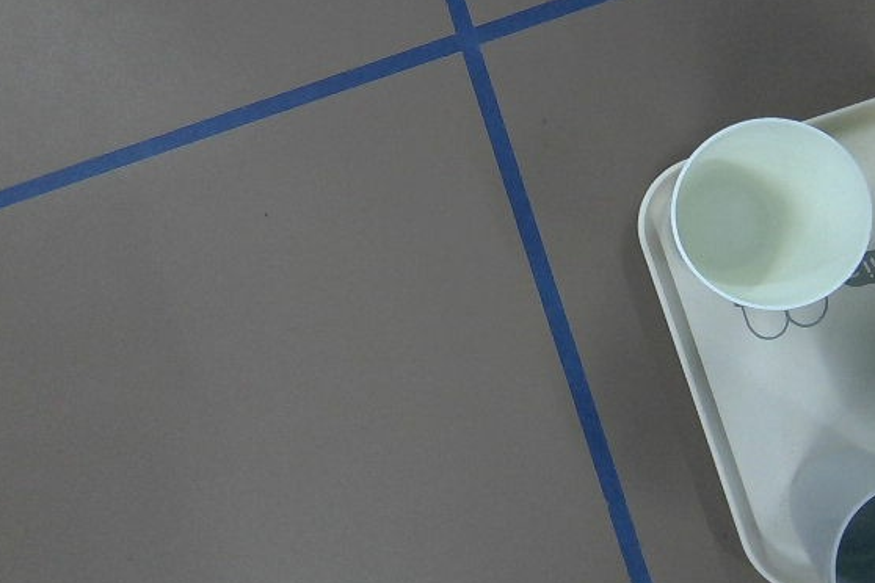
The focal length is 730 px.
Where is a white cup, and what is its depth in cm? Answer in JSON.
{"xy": [770, 201], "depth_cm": 36.5}
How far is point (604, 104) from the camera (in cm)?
38.1
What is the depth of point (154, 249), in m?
0.401
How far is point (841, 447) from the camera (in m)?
0.360
